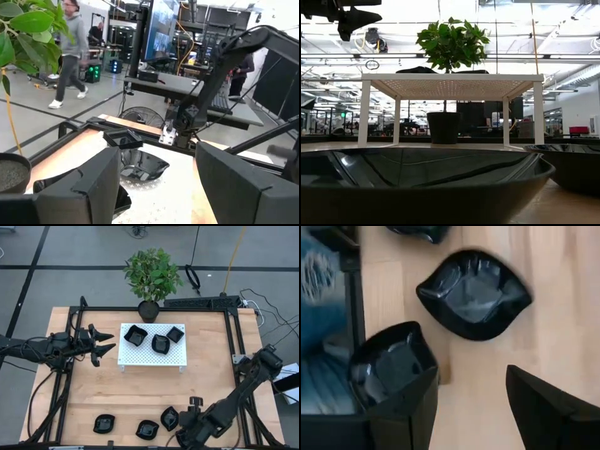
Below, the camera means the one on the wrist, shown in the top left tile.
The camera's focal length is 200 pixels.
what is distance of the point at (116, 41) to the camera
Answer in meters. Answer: 5.939 meters
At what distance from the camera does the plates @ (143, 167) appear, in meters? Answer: 0.388 meters
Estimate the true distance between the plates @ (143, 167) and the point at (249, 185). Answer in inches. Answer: 13.3 inches
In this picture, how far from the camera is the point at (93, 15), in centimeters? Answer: 539.4 centimeters
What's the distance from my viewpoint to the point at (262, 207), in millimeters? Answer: 59 millimeters
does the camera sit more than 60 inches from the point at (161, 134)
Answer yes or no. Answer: No
